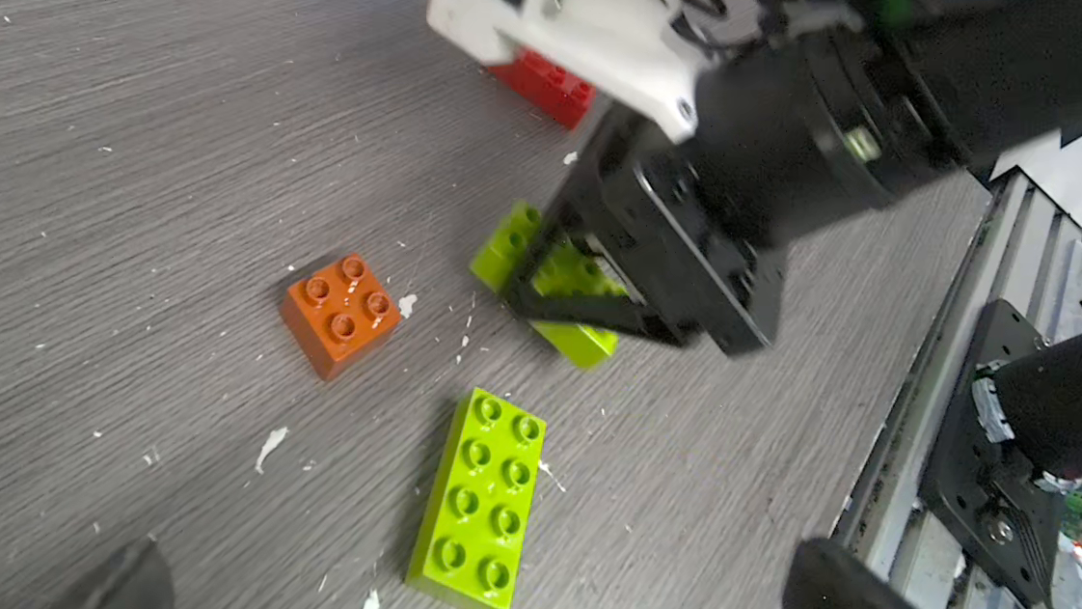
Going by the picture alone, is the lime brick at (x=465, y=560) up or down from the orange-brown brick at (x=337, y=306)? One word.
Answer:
down
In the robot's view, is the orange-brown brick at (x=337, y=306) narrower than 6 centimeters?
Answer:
yes
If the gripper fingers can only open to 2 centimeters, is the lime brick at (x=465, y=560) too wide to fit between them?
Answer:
yes
